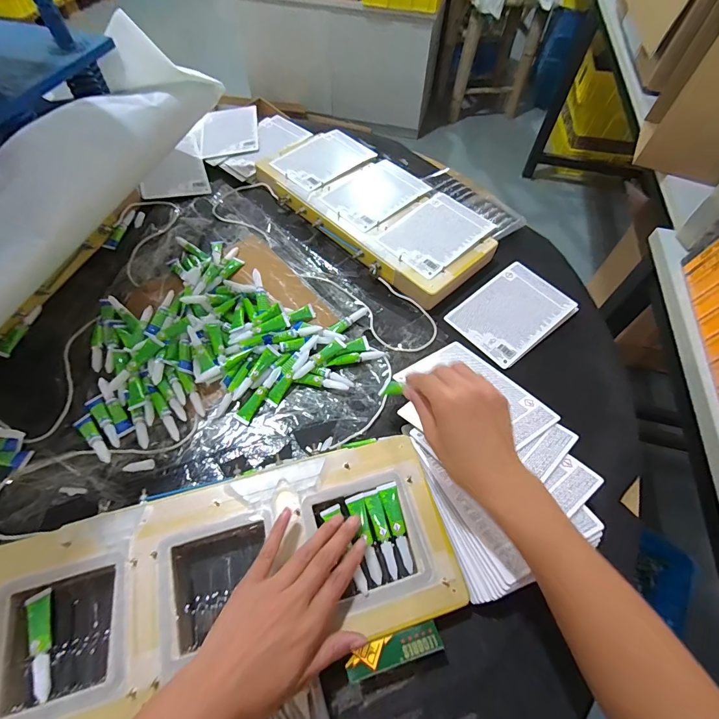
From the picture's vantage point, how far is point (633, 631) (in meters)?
0.25

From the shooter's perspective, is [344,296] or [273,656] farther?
[344,296]

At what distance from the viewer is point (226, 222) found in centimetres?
64.6

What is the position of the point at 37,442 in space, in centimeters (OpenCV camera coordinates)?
(-37.1, 9.5, 43.4)

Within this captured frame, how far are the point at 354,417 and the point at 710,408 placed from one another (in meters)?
0.47

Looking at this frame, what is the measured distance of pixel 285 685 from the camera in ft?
0.90

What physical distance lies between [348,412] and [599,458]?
309 mm

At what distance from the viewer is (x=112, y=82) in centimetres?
50.4

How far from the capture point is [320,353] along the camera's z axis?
1.610 feet

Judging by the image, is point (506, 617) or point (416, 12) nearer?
point (506, 617)

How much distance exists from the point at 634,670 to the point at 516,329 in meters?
0.39

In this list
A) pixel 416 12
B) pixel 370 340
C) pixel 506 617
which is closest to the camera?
pixel 506 617

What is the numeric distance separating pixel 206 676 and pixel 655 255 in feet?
2.78

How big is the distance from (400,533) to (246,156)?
70.9cm

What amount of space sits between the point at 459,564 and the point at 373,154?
2.276ft

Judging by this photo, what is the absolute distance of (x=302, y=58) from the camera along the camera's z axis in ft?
6.50

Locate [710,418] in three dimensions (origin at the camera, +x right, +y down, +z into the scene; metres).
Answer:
(0.453, 0.077, 0.485)

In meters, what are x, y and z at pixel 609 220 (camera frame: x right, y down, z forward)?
(1.317, -0.729, 1.980)

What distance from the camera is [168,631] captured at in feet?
1.05

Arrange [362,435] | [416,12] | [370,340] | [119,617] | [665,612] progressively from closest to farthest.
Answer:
[119,617] < [362,435] < [370,340] < [665,612] < [416,12]

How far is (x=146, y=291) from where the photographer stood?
1.807 feet

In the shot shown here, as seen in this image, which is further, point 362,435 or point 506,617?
point 362,435

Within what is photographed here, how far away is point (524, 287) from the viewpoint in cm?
57.6
